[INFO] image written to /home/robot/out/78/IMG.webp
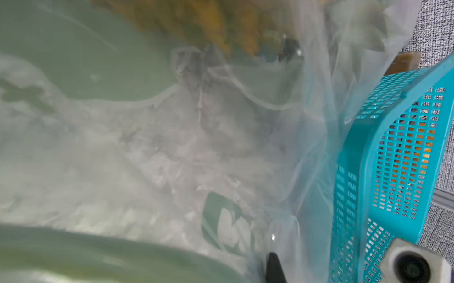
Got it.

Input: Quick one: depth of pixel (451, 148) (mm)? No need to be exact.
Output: about 461 mm
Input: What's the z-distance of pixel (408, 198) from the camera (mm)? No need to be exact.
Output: about 361 mm
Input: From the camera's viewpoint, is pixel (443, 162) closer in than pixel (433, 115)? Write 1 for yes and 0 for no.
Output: 0
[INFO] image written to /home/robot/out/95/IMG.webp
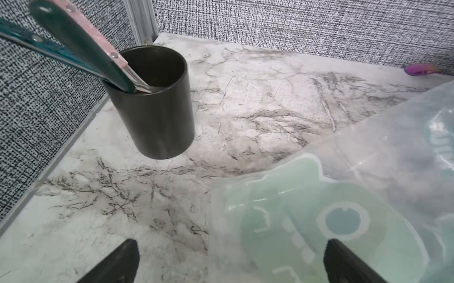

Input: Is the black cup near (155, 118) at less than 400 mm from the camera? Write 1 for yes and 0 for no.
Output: 1
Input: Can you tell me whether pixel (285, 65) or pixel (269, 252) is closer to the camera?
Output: pixel (269, 252)
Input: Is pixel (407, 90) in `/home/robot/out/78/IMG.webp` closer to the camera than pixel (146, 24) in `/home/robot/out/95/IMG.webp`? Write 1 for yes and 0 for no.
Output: 1
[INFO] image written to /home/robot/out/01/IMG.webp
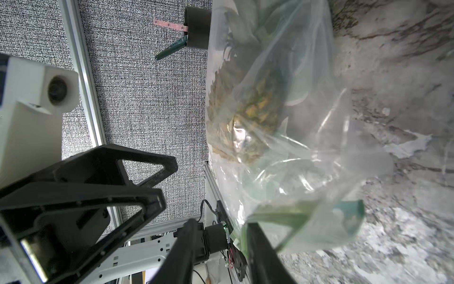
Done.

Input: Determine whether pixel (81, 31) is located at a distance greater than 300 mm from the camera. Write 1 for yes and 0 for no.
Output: 1
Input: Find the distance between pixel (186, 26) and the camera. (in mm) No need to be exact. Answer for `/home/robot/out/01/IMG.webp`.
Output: about 387 mm
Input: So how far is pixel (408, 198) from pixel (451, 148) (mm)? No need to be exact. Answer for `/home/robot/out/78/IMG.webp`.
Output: about 261 mm
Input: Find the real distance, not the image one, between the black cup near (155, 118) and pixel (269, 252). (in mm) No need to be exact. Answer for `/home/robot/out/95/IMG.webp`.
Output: about 166 mm
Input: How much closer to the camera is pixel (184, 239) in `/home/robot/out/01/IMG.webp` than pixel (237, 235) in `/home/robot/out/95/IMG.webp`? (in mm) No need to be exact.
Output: 120 mm
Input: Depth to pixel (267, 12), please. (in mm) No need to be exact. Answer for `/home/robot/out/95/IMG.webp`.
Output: about 411 mm
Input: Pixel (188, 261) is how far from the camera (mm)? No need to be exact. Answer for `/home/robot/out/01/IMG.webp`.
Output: about 76 mm
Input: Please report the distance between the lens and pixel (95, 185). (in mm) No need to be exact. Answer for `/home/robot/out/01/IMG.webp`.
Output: about 108 mm
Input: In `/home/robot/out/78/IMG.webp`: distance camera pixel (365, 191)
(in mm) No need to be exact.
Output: about 159 mm
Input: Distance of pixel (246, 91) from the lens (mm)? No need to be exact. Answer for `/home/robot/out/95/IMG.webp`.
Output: about 331 mm
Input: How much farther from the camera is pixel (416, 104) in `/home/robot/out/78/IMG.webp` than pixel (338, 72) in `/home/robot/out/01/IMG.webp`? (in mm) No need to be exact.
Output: 144 mm
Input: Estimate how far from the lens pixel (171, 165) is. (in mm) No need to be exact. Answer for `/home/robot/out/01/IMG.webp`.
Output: about 170 mm
